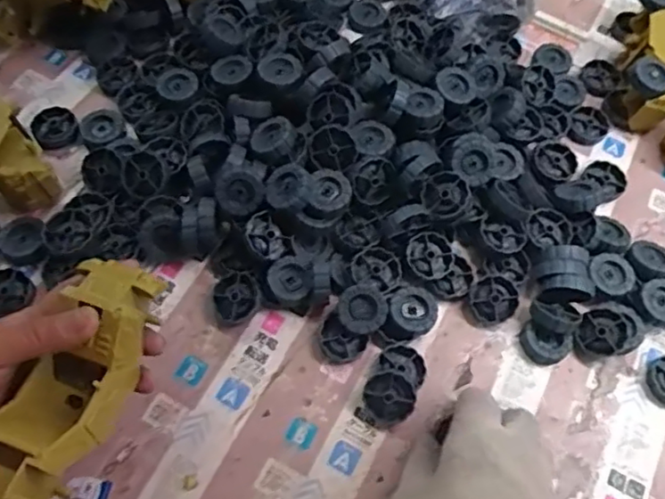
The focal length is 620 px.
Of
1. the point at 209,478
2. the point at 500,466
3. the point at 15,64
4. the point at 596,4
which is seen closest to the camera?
the point at 500,466

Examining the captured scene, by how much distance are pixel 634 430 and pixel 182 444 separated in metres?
0.344

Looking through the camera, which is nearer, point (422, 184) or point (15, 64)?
point (422, 184)

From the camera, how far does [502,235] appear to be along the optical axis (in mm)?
523

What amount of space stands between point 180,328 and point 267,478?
0.441 feet

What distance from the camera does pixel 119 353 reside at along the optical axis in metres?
0.371

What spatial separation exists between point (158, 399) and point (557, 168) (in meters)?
0.392

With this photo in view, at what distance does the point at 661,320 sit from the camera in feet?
1.657

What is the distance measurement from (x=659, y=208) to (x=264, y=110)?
0.374 m

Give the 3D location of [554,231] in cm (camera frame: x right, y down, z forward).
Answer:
(19.0, -1.6, 52.8)

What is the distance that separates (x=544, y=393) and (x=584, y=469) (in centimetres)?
6.1

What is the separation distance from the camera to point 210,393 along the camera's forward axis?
467 millimetres

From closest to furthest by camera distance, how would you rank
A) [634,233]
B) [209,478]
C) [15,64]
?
[209,478]
[634,233]
[15,64]

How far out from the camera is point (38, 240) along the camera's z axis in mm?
511

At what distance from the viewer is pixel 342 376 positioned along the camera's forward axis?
48.2cm

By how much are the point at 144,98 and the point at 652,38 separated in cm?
48.8

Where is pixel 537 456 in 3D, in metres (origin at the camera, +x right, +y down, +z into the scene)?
(0.131, 0.133, 0.396)

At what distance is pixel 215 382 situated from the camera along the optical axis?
0.471 meters

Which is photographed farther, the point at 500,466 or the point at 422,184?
the point at 422,184

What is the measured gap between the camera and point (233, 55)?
1.865ft

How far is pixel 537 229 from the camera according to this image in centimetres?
52.9

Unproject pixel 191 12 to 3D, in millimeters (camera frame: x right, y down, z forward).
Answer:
(-145, -243, 635)

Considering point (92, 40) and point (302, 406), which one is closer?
point (302, 406)
